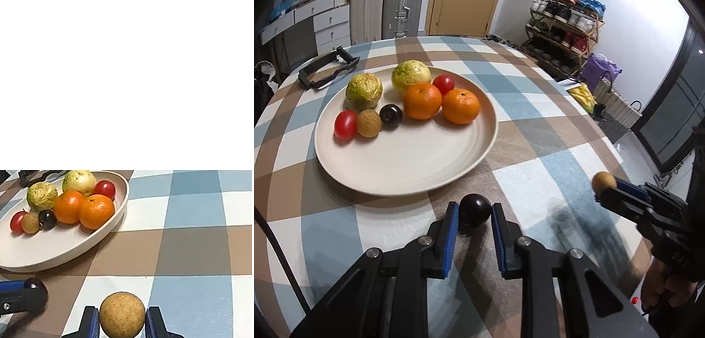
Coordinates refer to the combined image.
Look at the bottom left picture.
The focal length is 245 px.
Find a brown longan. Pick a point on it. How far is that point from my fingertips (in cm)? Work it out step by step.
Where the fingertips would meet: pixel (123, 323), depth ≈ 12.9 cm
Brown longan: pixel (122, 317), depth ≈ 11.6 cm
Ahead = object depth - fingertip depth = 11.6 - 12.9 = -1.3 cm
Right of the fingertips ≈ -0.1 cm
Down from the fingertips ≈ -0.7 cm
Total distance = √(ahead² + right² + down²) = √((-1.3)² + (-0.1)² + (-0.7)²) = 1.5 cm
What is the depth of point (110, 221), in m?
0.238
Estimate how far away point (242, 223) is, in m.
0.222
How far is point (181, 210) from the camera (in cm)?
26.5
